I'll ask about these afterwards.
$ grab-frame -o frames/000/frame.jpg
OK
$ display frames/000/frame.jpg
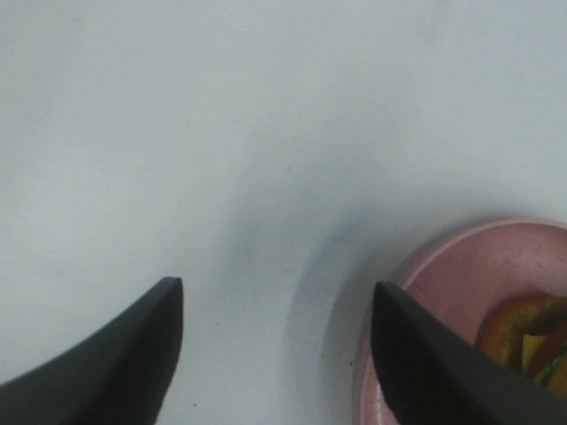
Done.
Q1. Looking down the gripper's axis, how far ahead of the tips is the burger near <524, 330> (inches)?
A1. 4.2

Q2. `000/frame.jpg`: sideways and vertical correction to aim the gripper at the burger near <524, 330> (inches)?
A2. right: 5.5, down: 3.5

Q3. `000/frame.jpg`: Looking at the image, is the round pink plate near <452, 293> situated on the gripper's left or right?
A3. right

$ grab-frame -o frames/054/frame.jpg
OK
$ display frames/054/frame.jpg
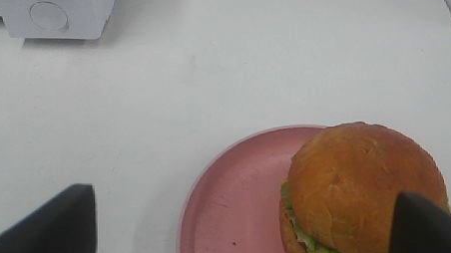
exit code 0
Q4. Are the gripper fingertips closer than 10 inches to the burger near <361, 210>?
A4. yes

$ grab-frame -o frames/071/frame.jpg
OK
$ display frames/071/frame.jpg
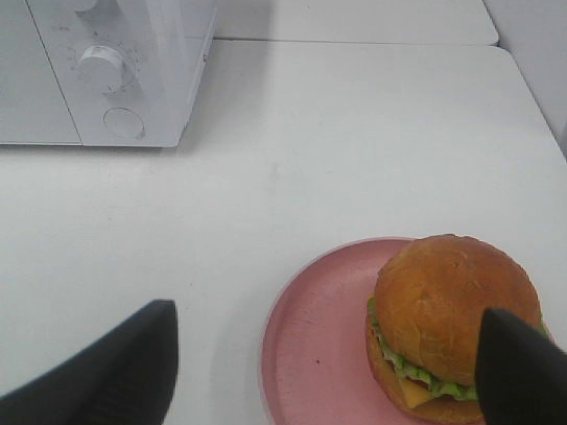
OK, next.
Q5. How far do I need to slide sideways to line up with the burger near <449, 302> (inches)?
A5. right: 2.7

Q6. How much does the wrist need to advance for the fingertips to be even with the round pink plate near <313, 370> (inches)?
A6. 8.0

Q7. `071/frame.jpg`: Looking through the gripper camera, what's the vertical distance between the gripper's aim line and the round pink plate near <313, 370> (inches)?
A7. down: 6.6

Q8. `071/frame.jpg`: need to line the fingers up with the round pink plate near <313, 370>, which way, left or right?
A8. left

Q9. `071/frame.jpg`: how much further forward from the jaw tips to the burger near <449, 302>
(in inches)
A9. 6.3

